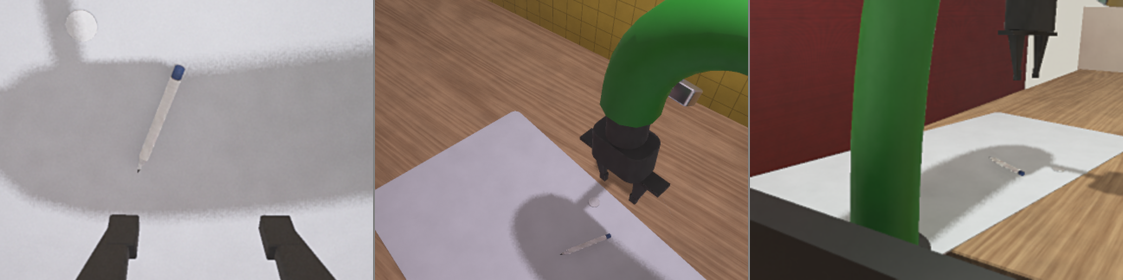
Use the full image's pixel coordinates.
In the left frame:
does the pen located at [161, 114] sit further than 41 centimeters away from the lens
No.

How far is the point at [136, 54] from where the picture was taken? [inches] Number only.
10.0

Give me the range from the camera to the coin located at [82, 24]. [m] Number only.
0.241

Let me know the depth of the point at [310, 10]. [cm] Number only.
25.1

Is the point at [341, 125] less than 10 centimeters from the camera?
No.

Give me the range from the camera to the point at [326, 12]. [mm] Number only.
252

